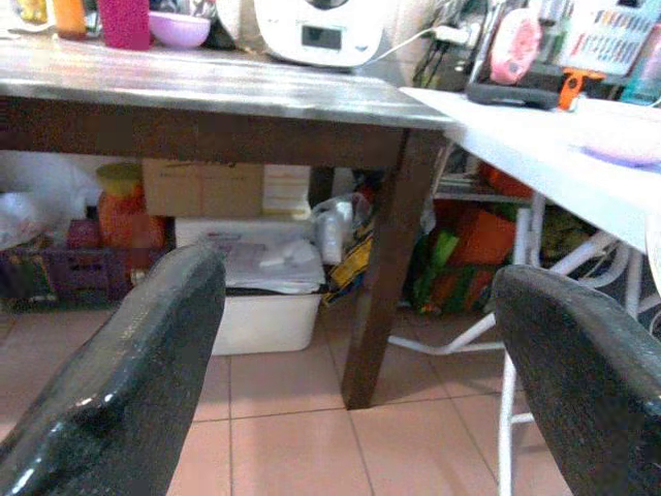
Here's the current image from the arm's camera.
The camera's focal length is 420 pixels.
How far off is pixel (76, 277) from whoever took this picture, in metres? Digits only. 1.146
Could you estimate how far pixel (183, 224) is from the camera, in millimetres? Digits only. 1124
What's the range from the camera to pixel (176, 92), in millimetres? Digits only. 553
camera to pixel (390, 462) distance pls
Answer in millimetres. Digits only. 910
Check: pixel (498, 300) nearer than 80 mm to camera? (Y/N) N
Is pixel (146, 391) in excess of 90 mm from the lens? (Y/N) N
